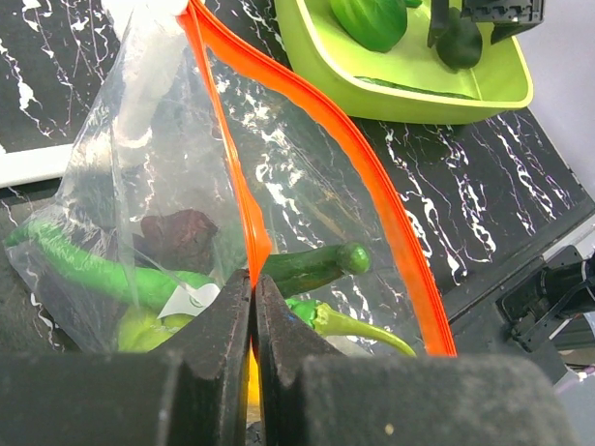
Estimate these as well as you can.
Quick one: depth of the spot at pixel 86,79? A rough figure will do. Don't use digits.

Thirty-eight centimetres

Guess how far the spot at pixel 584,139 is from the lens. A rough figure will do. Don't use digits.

Seventy-four centimetres

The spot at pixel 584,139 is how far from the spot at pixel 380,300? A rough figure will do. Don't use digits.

Fifty-four centimetres

